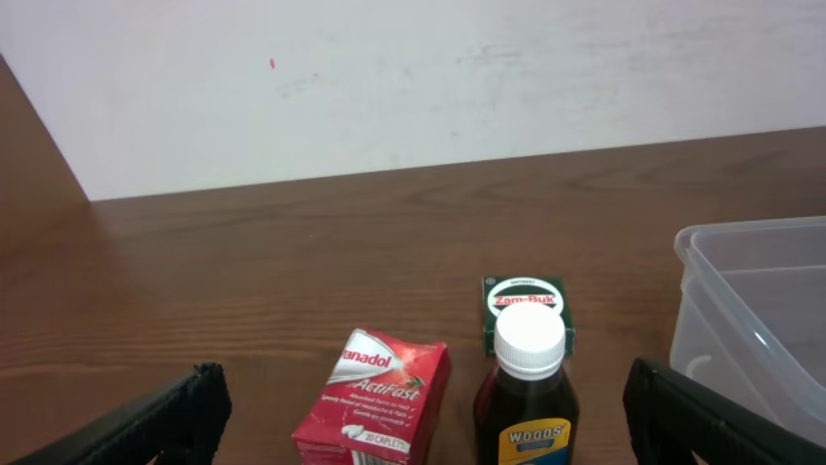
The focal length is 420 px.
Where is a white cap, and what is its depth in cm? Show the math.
Position in the image: (529, 336)
Edge pixels: (529, 302), (529, 380)
Apparent span = 380 - 302 = 78 px
Actual span: about 3.4 cm
Depth = focal length * actual span / apparent span = 420 * 3.4 / 78 = 18.3 cm
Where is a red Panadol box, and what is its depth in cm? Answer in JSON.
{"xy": [368, 425], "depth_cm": 23.5}
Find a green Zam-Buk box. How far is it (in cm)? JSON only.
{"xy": [506, 289], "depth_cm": 33.0}
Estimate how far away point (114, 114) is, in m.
0.584
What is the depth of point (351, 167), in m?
0.618
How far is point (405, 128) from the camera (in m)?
0.585
